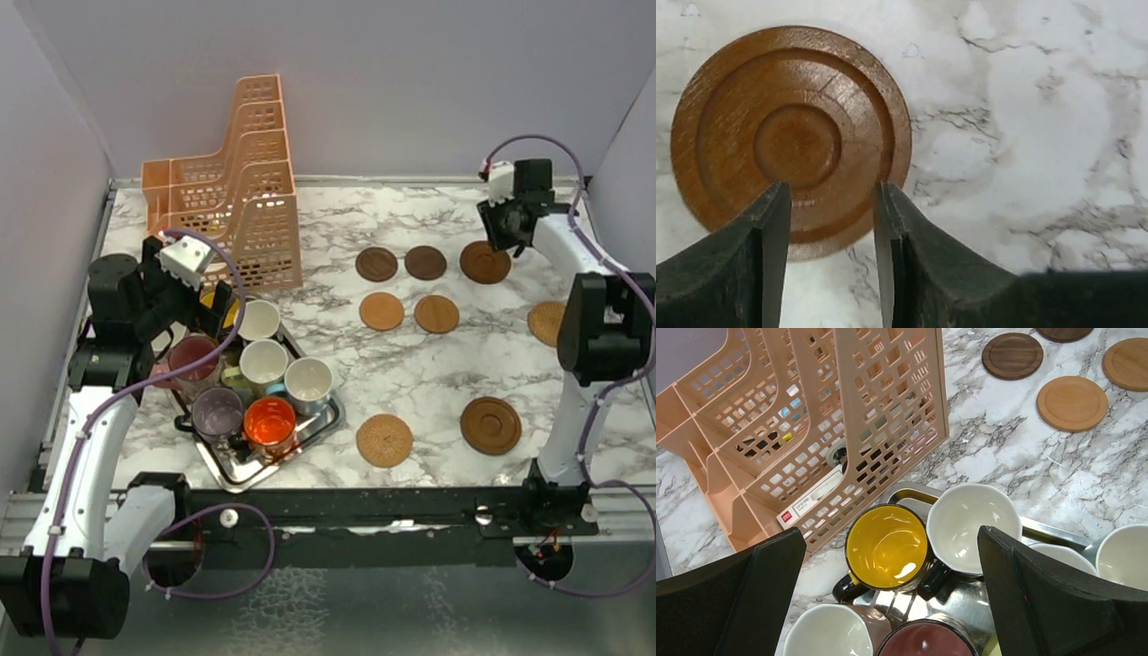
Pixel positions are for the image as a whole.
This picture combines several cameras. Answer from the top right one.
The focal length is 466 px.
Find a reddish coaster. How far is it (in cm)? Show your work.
Location: (789, 125)
Edges: (681, 98), (904, 178)
Size in the image = sqrt((904 - 681)**2 + (178 - 98)**2) = 237 px
True size ~ 10.8 cm
Distance = focal length * true size / size in the image = 466 * 10.8 / 237 = 21.2 cm
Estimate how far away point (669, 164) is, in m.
0.212
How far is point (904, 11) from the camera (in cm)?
22.1
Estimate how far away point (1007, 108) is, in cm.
24.1
